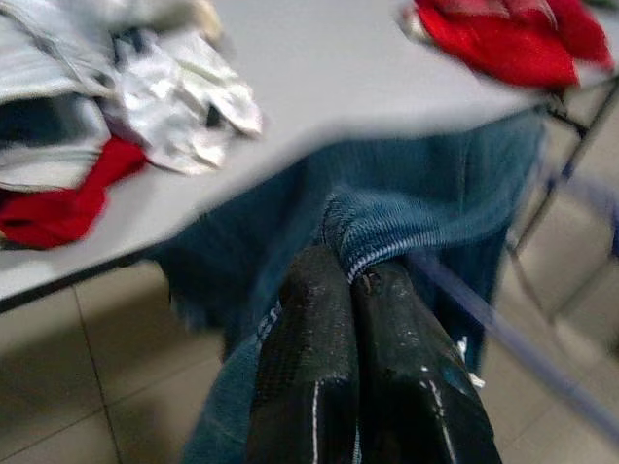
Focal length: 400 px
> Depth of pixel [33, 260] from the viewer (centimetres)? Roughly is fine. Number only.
32
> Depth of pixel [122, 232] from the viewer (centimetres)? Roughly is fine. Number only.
35
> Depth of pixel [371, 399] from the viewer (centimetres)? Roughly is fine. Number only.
6
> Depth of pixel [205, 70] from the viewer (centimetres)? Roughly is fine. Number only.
51
